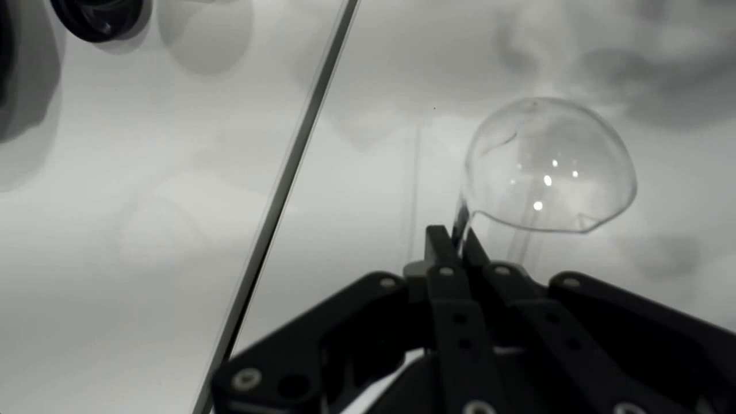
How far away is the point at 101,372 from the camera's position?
466mm

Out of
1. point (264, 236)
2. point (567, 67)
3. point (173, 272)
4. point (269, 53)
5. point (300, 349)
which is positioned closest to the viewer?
point (300, 349)

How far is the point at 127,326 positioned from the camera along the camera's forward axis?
0.43 meters

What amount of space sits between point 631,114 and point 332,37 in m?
0.20

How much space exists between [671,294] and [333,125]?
10.07 inches

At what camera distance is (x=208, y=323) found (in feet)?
1.31

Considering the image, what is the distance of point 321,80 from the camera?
0.987 feet

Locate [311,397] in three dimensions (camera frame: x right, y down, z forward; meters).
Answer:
(-0.012, 0.039, 0.086)

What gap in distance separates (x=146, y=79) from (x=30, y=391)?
0.44m

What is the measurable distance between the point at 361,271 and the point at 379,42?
0.563 feet

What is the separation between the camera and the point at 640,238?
0.897 ft

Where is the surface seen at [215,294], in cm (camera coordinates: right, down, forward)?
(-14.2, 8.0, 38.7)

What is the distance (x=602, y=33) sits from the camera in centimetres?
24.7

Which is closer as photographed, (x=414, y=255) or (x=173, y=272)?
(x=414, y=255)

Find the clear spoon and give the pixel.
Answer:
[549,166]

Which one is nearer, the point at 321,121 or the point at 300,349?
the point at 300,349

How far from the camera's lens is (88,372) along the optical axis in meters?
0.47

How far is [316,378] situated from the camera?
0.286 feet
